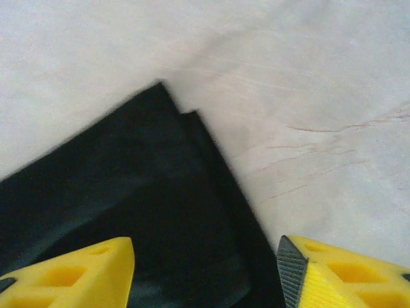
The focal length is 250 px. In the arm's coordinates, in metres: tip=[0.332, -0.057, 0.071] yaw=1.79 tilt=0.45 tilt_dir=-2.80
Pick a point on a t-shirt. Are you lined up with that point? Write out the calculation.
T-shirt: at (128, 192)
Going straight down, the gripper lands at: (211, 212)
Gap right in the image ≈ -0.053 m
Gap up in the image ≈ 0.012 m
Image right, in the arm's axes = (cos(yaw), sin(yaw)) = (cos(1.79), sin(1.79)) = (-0.217, 0.976)
Image up, in the arm's axes = (-sin(yaw), cos(yaw)) = (-0.976, -0.217)
Move = gap right × image right + gap up × image up = -0.053 × (-0.217, 0.976) + 0.012 × (-0.976, -0.217) = (0.000, -0.054) m
Target = tip + move = (0.332, -0.057) + (0.000, -0.054) = (0.332, -0.111) m
Length of the move = √(0.000² + (-0.054)²) = 0.054 m
Lined up (within 0.02 m)? 0.054 ≥ 0.02, so no
